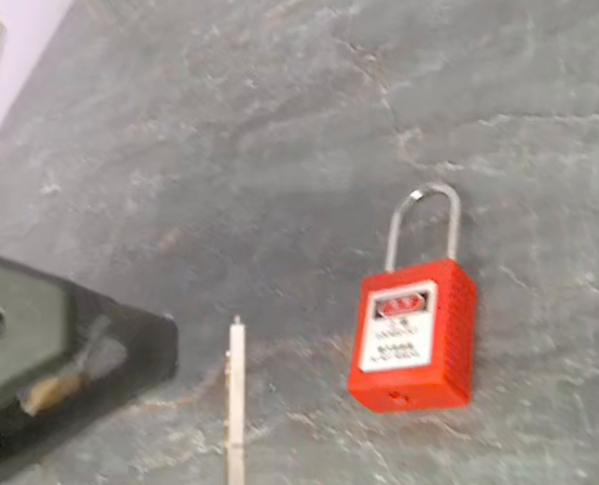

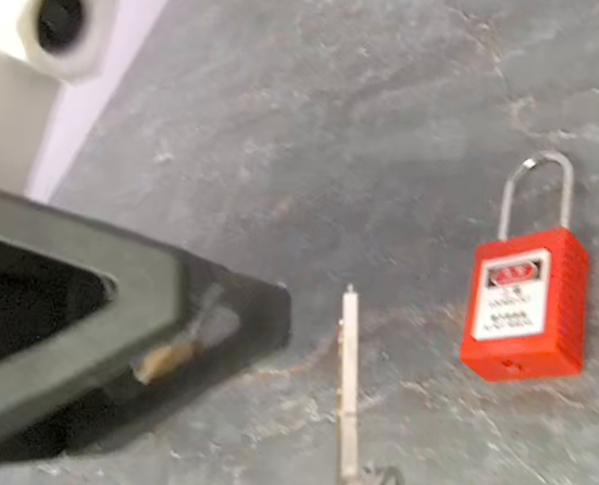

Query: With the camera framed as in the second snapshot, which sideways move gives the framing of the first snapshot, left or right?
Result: Right
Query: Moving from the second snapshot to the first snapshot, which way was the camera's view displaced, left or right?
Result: Right
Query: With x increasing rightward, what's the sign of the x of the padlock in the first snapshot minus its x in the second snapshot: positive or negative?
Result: Negative
